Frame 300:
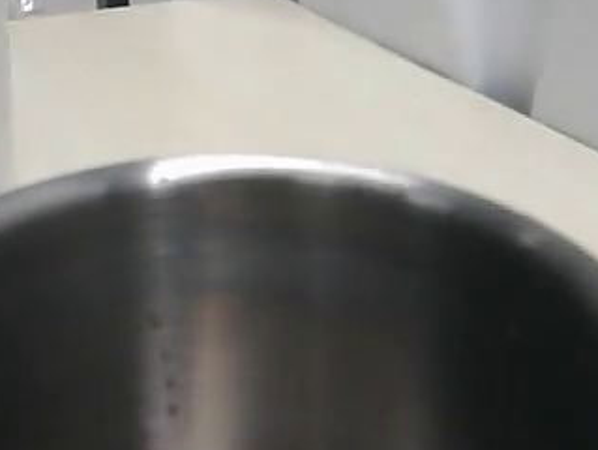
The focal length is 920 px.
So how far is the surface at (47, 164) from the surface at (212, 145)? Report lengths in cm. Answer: approx. 7.4 cm
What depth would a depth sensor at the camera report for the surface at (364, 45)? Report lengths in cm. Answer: approx. 54.2 cm
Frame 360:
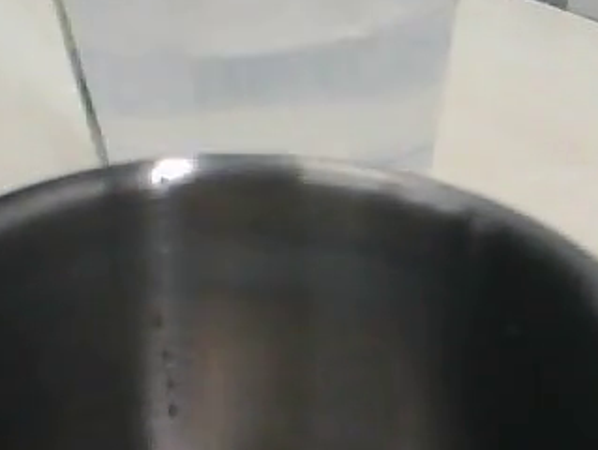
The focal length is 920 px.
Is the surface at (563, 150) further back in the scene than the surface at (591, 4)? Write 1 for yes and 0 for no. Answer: 0
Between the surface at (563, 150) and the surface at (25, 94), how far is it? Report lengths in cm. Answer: approx. 19.6 cm
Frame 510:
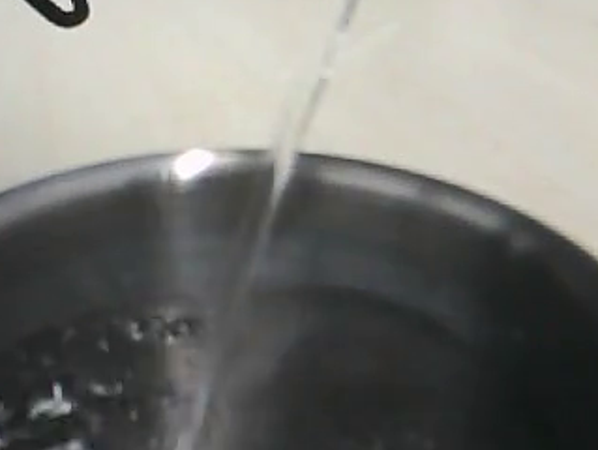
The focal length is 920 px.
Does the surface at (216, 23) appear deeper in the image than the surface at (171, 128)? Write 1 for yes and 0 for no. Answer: 1
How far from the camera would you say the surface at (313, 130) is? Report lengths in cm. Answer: approx. 31.5 cm
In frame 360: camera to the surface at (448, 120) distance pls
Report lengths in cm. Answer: approx. 35.0 cm
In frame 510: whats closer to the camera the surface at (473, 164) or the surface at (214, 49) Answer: the surface at (473, 164)
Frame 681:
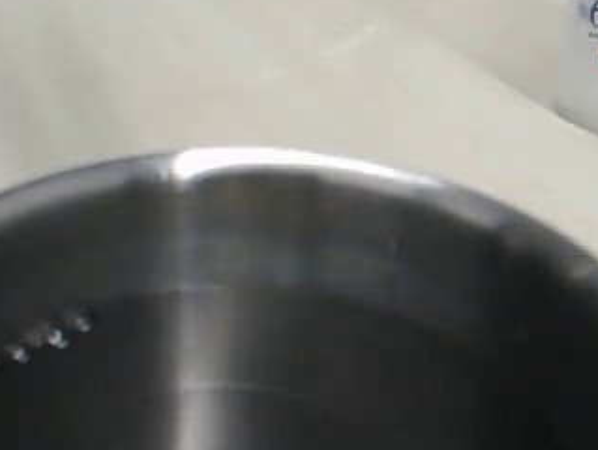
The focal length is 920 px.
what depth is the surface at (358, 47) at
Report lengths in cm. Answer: approx. 38.8 cm
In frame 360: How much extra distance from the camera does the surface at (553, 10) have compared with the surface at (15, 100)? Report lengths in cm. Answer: approx. 16.4 cm
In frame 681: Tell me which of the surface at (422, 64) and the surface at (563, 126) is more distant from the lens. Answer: the surface at (422, 64)
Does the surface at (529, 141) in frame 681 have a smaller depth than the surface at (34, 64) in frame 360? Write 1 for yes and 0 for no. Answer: 1
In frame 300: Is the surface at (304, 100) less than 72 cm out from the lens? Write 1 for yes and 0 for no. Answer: 1
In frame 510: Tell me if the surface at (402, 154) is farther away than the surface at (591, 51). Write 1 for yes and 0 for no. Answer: 0
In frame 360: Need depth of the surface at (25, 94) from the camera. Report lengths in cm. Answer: approx. 34.1 cm
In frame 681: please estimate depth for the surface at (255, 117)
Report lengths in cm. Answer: approx. 32.1 cm
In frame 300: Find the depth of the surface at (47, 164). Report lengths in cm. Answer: approx. 38.1 cm
